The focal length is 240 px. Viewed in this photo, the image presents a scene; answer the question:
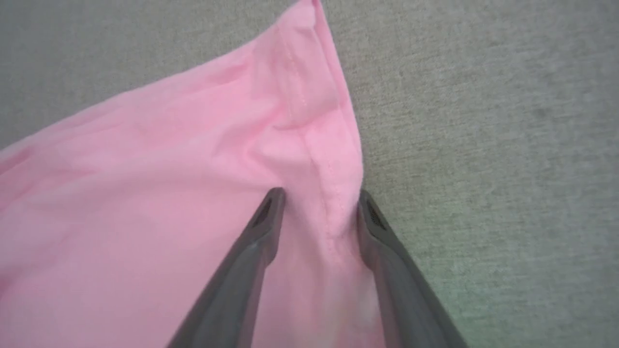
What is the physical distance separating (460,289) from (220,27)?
16.1 cm

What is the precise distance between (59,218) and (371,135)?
18.6cm

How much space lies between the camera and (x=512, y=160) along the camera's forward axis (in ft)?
0.28

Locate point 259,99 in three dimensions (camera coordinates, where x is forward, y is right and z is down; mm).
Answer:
(119, -25, -37)

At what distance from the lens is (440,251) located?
86mm

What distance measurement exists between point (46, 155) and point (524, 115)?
251 mm

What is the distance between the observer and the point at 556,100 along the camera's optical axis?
0.275ft

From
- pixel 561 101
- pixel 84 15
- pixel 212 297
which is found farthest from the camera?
pixel 84 15

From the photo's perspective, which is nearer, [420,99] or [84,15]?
[420,99]

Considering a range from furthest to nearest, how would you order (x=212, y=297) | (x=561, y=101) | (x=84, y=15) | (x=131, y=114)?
1. (x=84, y=15)
2. (x=131, y=114)
3. (x=561, y=101)
4. (x=212, y=297)

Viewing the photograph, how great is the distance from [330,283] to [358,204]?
0.04m

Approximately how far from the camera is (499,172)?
0.09 metres

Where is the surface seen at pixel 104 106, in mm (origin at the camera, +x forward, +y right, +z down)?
(138, -121, -40)

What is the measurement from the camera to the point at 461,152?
0.09 meters

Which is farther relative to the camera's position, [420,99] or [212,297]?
[420,99]

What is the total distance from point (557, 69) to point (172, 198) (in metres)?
0.18

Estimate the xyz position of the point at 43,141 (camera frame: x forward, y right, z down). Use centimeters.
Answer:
(14.4, -17.0, -2.0)

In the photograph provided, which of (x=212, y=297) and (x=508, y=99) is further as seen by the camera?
(x=508, y=99)

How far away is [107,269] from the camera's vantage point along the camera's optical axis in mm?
128

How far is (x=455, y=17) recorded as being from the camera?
0.317 ft

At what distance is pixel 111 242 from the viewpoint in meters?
0.13

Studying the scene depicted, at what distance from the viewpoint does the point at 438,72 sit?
0.310 feet

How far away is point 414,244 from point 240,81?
0.363 feet
